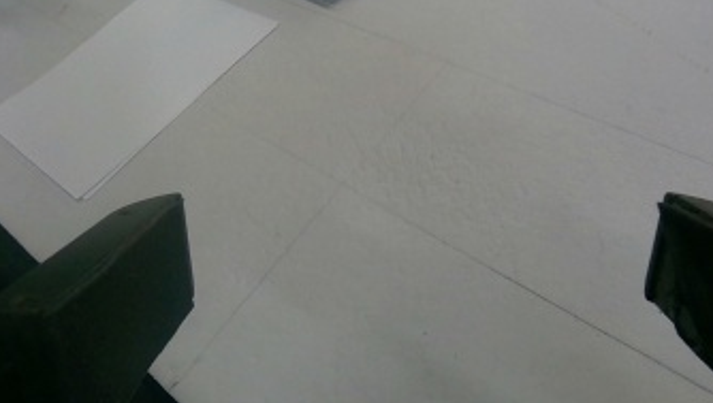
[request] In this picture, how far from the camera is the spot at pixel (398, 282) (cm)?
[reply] Approx. 18.6 cm.
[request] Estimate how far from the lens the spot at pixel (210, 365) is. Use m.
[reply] Approx. 0.181 m.
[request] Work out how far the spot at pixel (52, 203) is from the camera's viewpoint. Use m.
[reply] Approx. 0.233 m.
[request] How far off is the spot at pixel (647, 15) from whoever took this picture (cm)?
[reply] Approx. 24.1 cm.
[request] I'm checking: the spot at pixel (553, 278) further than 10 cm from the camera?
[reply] Yes.
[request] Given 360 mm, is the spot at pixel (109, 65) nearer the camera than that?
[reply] Yes.
